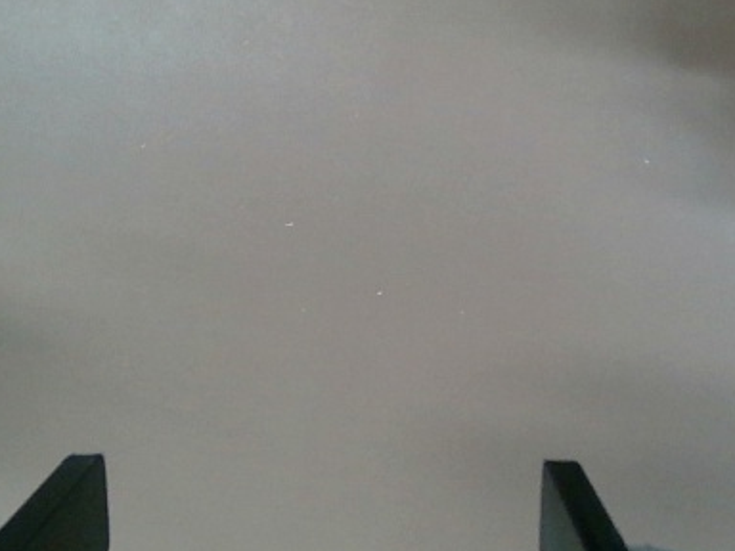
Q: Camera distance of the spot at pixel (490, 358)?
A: That's 605 mm.
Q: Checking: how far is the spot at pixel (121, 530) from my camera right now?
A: 641 mm or so.
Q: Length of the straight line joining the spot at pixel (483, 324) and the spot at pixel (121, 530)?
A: It comes to 348 mm.
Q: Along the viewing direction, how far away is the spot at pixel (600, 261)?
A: Approximately 588 mm.
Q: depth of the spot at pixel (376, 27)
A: I'd estimate 561 mm.
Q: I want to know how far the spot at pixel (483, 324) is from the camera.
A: 600 mm from the camera.
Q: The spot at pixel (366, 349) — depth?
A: Roughly 606 mm.
